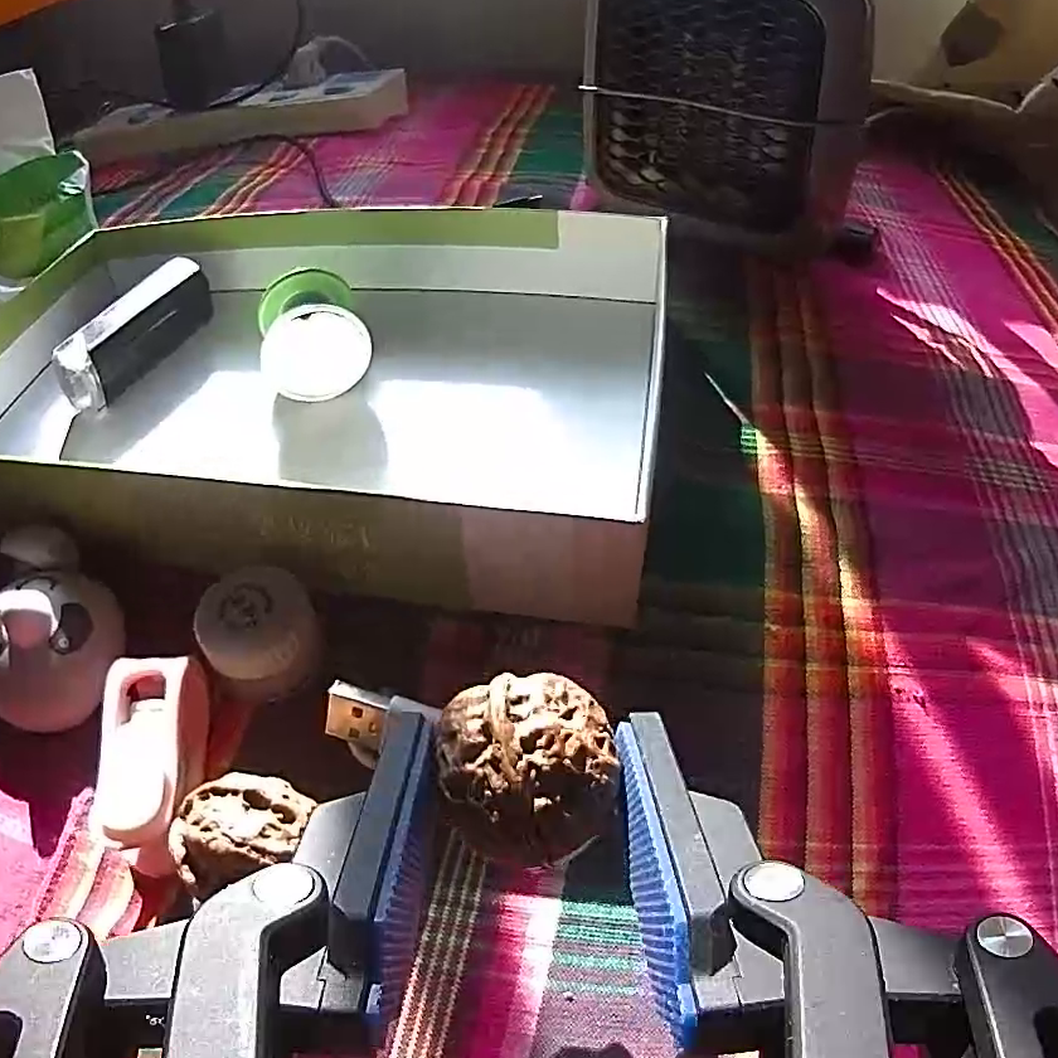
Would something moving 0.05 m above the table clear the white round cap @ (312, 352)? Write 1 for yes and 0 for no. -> 1
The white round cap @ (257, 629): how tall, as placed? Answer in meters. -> 0.018 m.
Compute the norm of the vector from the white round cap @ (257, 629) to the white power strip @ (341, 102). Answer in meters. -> 0.410 m.
